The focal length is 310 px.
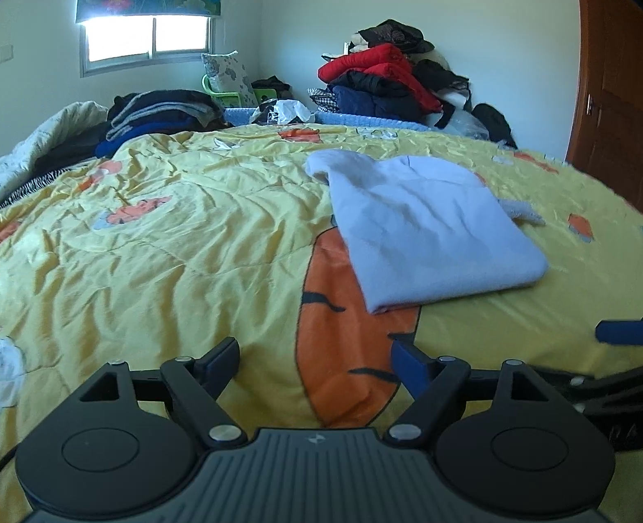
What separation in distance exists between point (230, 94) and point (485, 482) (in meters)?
2.182

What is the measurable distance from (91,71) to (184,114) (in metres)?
1.557

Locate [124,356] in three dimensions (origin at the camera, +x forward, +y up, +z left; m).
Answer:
(0.140, -0.052, 0.110)

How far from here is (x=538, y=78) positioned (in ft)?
4.545

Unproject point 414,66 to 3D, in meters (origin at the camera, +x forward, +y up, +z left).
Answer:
(1.426, 1.105, -0.533)

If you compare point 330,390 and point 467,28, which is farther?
point 467,28

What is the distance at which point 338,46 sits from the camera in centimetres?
200.1

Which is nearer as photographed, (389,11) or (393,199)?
(393,199)

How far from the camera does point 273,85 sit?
226.0cm

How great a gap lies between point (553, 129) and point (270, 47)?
2422 millimetres

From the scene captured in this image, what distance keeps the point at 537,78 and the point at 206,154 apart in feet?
7.125

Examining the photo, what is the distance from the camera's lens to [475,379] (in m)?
0.086

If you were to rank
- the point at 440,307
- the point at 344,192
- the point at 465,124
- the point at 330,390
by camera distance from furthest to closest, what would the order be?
the point at 465,124 > the point at 344,192 > the point at 440,307 > the point at 330,390

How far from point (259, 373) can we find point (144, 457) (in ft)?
0.326

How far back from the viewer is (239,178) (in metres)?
0.351

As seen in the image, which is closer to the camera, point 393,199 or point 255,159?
point 393,199

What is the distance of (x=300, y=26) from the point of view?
2044 millimetres

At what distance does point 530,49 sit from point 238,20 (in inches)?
91.41

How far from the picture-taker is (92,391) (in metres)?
0.067

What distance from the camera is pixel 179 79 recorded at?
1805 mm

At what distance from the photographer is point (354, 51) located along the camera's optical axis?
1636mm

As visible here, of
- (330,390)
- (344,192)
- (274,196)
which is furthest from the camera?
(274,196)

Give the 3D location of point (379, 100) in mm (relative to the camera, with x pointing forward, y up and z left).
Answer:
(1399, 826, -298)
